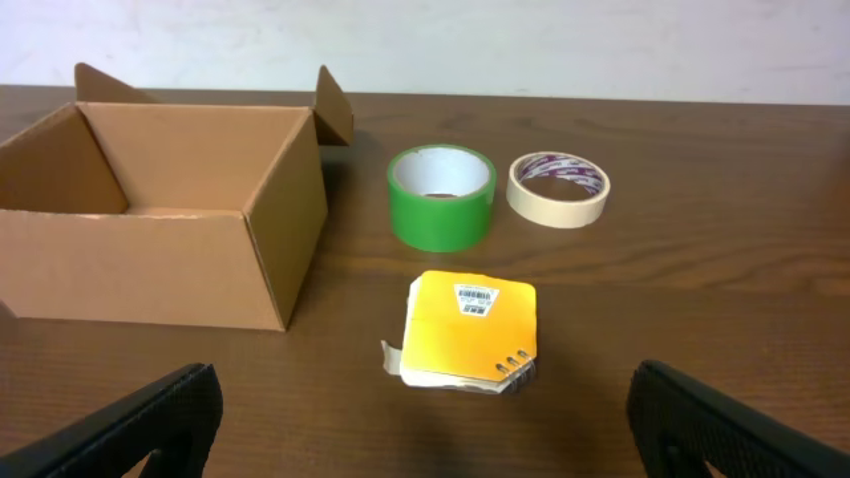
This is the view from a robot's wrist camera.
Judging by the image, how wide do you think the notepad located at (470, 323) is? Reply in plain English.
The real-world width of the notepad located at (470, 323) is close to 8 cm.
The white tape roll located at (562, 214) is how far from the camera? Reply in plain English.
The distance between the lens and the white tape roll located at (562, 214) is 37 cm.
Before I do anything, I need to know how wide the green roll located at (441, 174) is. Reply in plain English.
Measured across, the green roll located at (441, 174) comes to 8 cm.
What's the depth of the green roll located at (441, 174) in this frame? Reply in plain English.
The picture puts the green roll located at (441, 174) at a depth of 40 cm.
